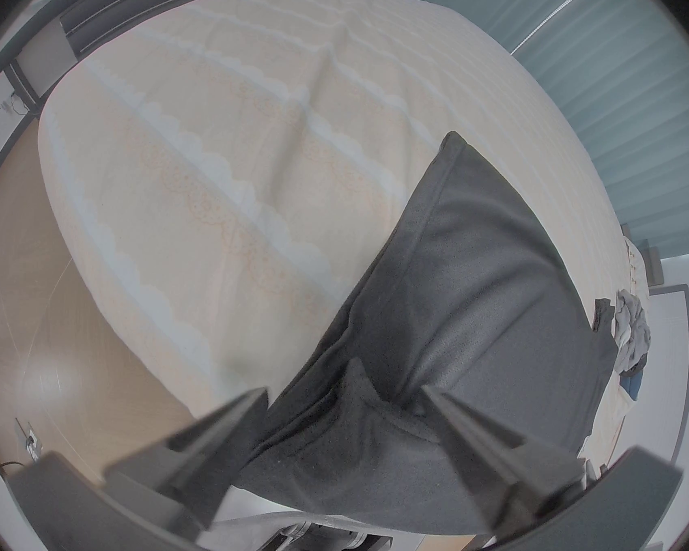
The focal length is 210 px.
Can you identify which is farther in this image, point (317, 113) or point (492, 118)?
point (492, 118)

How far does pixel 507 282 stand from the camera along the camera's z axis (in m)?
0.147

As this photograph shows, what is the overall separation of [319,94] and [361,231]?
0.116 metres

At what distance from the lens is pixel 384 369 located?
0.352 ft

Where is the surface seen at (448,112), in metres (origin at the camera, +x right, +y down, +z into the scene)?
(0.107, -0.170, 0.172)

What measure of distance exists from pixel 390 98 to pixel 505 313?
8.09 inches

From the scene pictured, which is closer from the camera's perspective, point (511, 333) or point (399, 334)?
point (399, 334)

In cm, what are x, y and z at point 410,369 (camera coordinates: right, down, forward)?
(3.8, 5.4, 11.1)

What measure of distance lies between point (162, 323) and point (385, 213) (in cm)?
14.3

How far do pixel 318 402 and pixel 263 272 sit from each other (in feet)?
0.247

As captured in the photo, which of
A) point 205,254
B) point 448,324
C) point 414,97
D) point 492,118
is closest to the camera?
point 205,254

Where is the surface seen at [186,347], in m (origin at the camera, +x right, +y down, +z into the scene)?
(-0.082, 0.036, 0.089)

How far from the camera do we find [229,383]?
92 mm

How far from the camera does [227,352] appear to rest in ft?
0.306

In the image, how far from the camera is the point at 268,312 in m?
0.102

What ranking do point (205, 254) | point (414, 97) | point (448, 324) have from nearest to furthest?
point (205, 254), point (448, 324), point (414, 97)

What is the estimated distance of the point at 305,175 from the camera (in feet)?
0.388

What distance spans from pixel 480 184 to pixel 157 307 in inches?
9.49

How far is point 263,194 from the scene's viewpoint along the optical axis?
10.9 cm

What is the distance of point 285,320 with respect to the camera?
4.08 inches

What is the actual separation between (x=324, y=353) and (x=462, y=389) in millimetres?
100

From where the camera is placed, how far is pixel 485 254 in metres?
0.143

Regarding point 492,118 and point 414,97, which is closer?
point 414,97
